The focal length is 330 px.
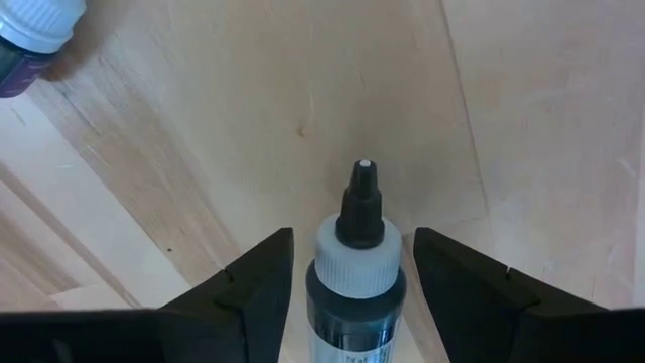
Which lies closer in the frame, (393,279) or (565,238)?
(393,279)

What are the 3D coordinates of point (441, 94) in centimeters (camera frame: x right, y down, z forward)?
(3.4, -2.6, 9.4)

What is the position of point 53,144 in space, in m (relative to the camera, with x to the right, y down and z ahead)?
(-0.102, -0.015, 0.122)

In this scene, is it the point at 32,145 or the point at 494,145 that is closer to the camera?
the point at 494,145

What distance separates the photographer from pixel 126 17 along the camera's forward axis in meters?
0.095

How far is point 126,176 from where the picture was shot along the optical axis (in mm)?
126

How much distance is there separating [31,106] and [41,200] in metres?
0.045

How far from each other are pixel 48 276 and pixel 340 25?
189 millimetres

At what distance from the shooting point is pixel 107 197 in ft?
0.435

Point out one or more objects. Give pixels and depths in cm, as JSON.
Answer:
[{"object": "white collar", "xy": [355, 264], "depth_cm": 8.7}]

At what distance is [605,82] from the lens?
0.286 ft

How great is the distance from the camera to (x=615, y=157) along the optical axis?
3.82 inches

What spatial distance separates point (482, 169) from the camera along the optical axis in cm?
10.5

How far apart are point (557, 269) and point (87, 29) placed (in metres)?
0.179

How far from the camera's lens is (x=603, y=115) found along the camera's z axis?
0.091 metres

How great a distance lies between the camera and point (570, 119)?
0.093 metres

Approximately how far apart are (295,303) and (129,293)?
87mm
